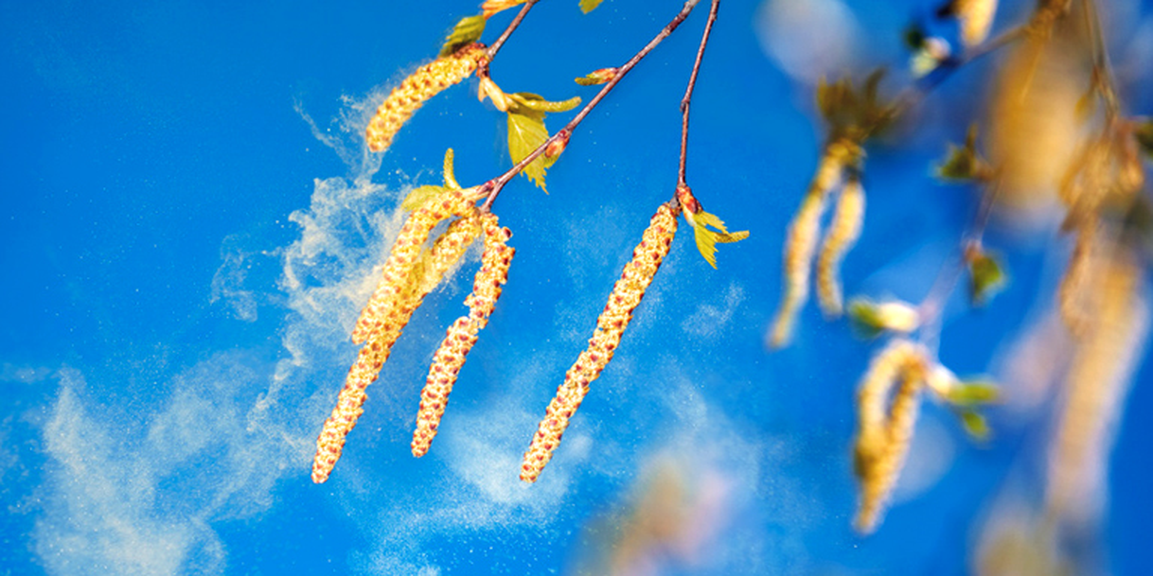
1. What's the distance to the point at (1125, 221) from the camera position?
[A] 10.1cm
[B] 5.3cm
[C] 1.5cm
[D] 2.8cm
A
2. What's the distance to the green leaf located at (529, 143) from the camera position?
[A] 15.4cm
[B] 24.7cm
A
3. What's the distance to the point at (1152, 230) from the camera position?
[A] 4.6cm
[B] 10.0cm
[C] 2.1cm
B
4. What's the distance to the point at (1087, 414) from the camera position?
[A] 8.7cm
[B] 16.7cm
A
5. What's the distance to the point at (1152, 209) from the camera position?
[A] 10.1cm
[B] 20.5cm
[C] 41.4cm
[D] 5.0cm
A
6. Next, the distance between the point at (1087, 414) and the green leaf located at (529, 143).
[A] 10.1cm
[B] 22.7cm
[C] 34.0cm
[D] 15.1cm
A
